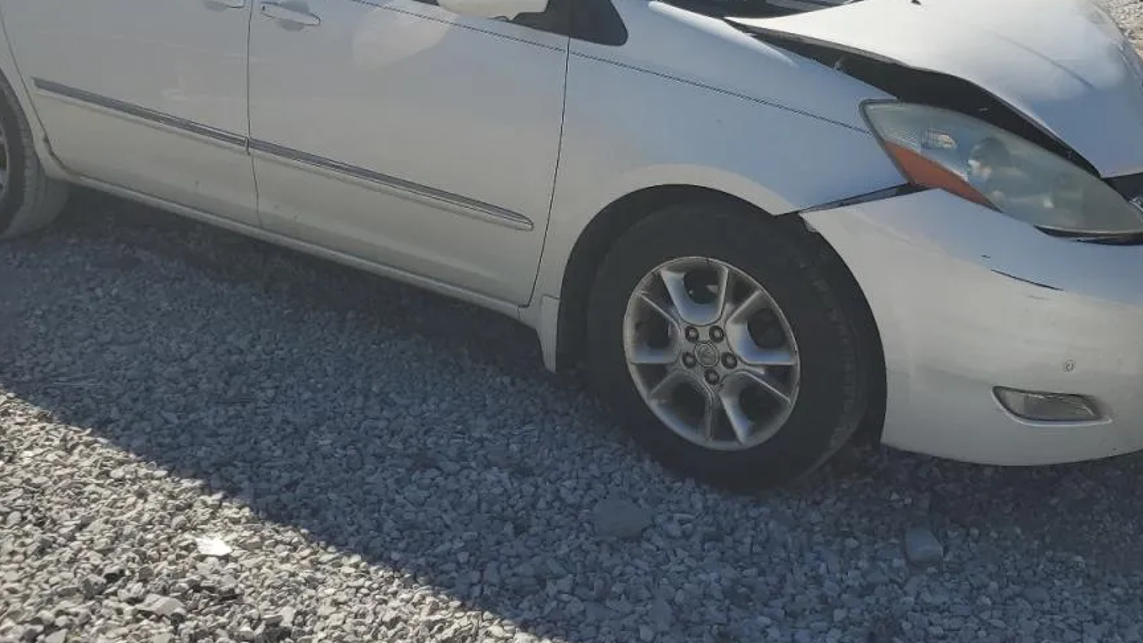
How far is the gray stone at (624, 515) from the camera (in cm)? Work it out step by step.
Endpoints: (590, 517), (651, 517)
Physical span ≈ 15.2 cm
Apparent span = 651 - 590 = 61 px
Focal length ≈ 1340 px
Depth = focal length * physical span / apparent span = 1340 * 15.2 / 61 = 333.9 cm
